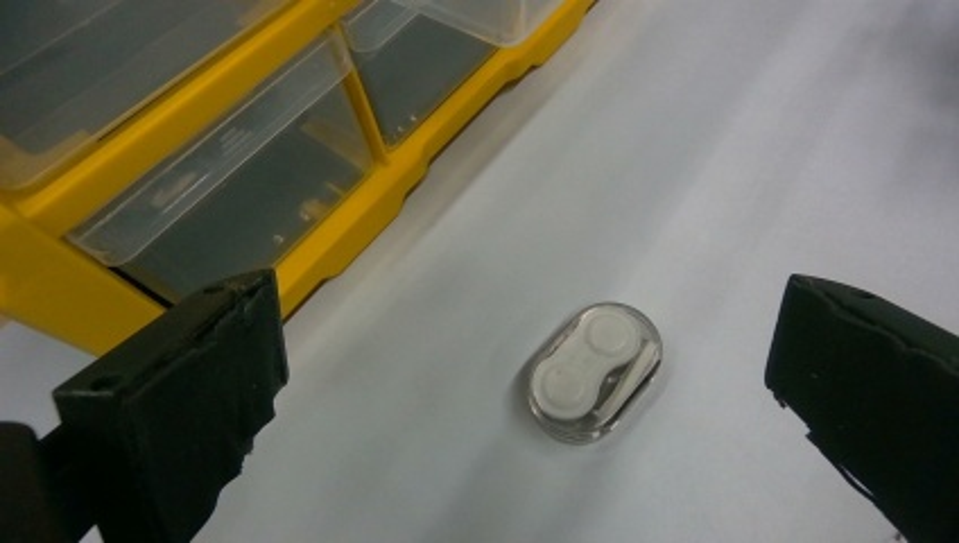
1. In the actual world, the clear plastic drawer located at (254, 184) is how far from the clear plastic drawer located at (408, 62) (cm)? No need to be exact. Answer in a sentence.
They're about 10 cm apart.
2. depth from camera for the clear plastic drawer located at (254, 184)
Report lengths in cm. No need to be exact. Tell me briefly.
Roughly 20 cm from the viewpoint.
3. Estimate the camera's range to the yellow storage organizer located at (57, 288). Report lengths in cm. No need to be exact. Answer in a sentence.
It's roughly 15 cm from the lens.
